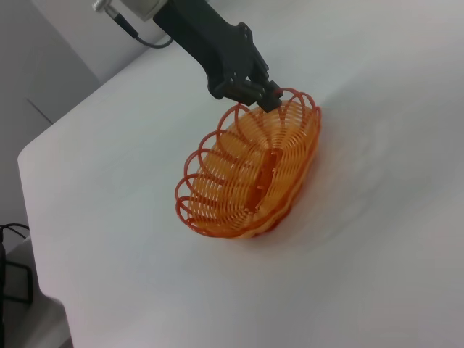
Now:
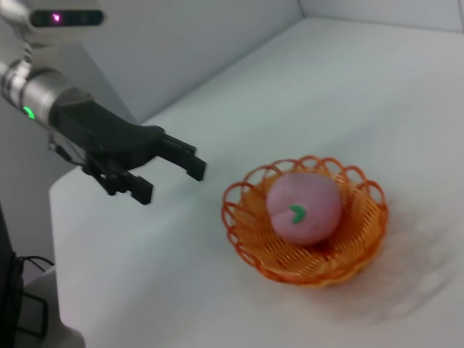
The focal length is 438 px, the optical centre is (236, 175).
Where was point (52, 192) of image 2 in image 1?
[19, 160]
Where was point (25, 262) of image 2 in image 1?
[4, 230]
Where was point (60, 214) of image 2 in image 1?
[30, 184]
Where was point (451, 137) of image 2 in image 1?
[410, 87]
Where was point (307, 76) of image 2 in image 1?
[270, 26]
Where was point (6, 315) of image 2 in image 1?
out of view
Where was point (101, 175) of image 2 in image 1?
moved
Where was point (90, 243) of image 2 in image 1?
[63, 214]
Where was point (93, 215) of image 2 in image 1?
[64, 184]
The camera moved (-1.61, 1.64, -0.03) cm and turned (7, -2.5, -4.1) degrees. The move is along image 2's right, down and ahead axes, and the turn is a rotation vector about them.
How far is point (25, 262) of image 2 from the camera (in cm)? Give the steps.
In image 1: (4, 230)
Lens distortion: small
With the camera's turn undone = (4, 230) rotated by (-7, 2.5, 4.1) degrees = (18, 267)
Parallax in x = 18 − 25 = -7 px, too small to triangulate
Estimated depth ≈ 107.7 cm
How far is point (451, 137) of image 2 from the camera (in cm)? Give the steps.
In image 1: (410, 87)
Lens distortion: small
With the camera's turn undone = (410, 87) rotated by (-7, 2.5, 4.1) degrees = (434, 154)
Parallax in x = 434 − 451 = -17 px
Pixels from centre = 434 − 236 = 198 px
Depth = (focal length × move right − pixels from centre × move ahead) ÷ parallax = (438 × (-1.61) − 198 × (-0.03)) ÷ (-17) = (-705.18 − (-5.94)) ÷ (-17) = -699.24 ÷ (-17) = 41.1 cm
